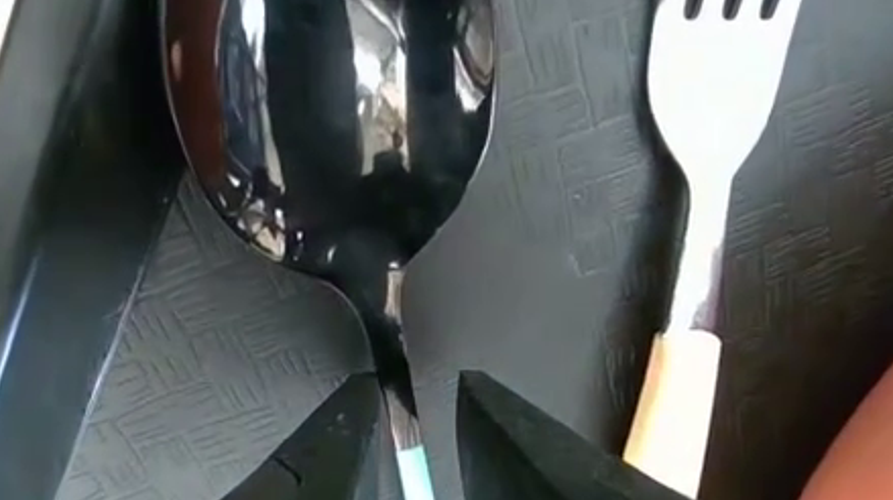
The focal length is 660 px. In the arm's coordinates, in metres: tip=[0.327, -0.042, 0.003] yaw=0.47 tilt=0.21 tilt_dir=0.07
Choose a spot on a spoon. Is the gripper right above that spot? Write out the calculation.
Spoon: at (330, 21)
Where the gripper would land: (406, 394)
Offset right in the image: about -0.013 m
Offset up in the image: about 0.059 m
Image right, in the arm's axes = (cos(yaw), sin(yaw)) = (cos(0.47), sin(0.47)) = (0.892, 0.453)
Image up, in the arm's axes = (-sin(yaw), cos(yaw)) = (-0.453, 0.892)
Move = offset right * image right + offset up * image up = -0.013 * (0.892, 0.453) + 0.059 * (-0.453, 0.892) = (-0.038, 0.047) m
Goal = tip + move = (0.327, -0.042) + (-0.038, 0.047) = (0.289, 0.005) m
Distance to move = sqrt((-0.038)^2 + 0.047^2) = 0.060 m
Lined up (within 0.02 m)? 0.060 >= 0.02, so no
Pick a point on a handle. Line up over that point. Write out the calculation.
Handle: at (674, 413)
Where the gripper would land: (406, 394)
Offset right in the image: about 0.047 m
Offset up in the image: about -0.006 m
Image right, in the arm's axes = (cos(yaw), sin(yaw)) = (cos(0.47), sin(0.47)) = (0.892, 0.453)
Image up, in the arm's axes = (-sin(yaw), cos(yaw)) = (-0.453, 0.892)
Move = offset right * image right + offset up * image up = 0.047 * (0.892, 0.453) + (-0.006) * (-0.453, 0.892) = (0.045, 0.016) m
Goal = tip + move = (0.327, -0.042) + (0.045, 0.016) = (0.372, -0.026) m
Distance to move = sqrt(0.045^2 + 0.016^2) = 0.048 m
Lined up before the move (within 0.02 m)? 0.048 >= 0.02, so no
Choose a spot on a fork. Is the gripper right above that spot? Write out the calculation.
Fork: at (719, 51)
Where the gripper would land: (406, 394)
Offset right in the image: about 0.051 m
Offset up in the image: about 0.055 m
Image right, in the arm's axes = (cos(yaw), sin(yaw)) = (cos(0.47), sin(0.47)) = (0.892, 0.453)
Image up, in the arm's axes = (-sin(yaw), cos(yaw)) = (-0.453, 0.892)
Move = offset right * image right + offset up * image up = 0.051 * (0.892, 0.453) + 0.055 * (-0.453, 0.892) = (0.021, 0.072) m
Goal = tip + move = (0.327, -0.042) + (0.021, 0.072) = (0.348, 0.030) m
Distance to move = sqrt(0.021^2 + 0.072^2) = 0.075 m
Lined up (within 0.02 m)? 0.075 >= 0.02, so no
